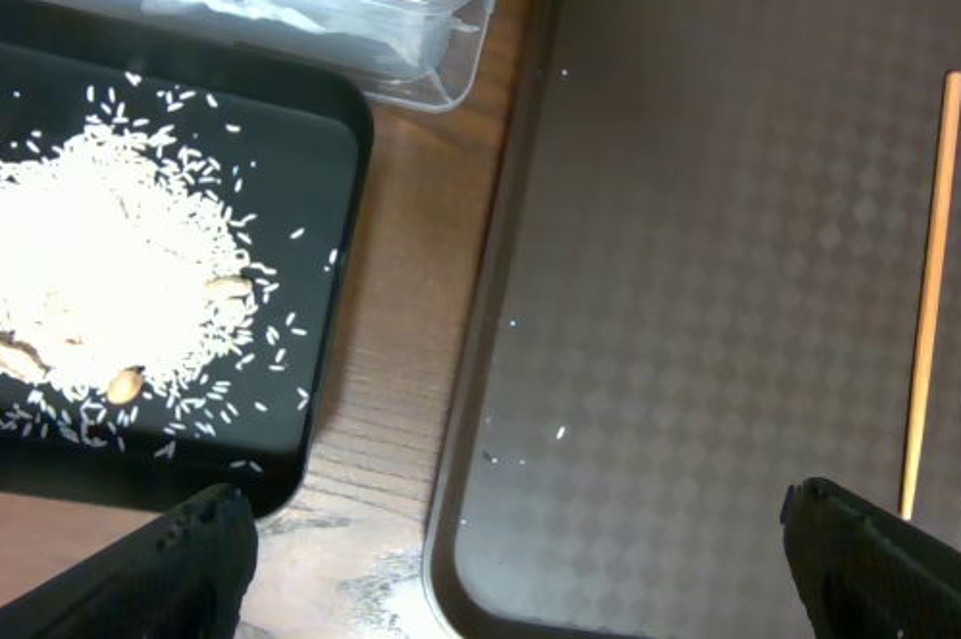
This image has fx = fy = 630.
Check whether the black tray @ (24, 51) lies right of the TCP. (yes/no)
no
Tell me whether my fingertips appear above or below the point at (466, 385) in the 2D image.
below
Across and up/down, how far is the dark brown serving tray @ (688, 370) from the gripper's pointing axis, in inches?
right 3.4 inches, down 4.0 inches
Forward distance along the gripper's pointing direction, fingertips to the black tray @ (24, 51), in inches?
8.6 inches
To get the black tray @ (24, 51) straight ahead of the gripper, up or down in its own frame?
up
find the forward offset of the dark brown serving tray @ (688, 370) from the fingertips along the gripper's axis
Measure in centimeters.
19.5 centimeters
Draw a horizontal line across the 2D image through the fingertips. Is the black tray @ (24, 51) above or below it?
above
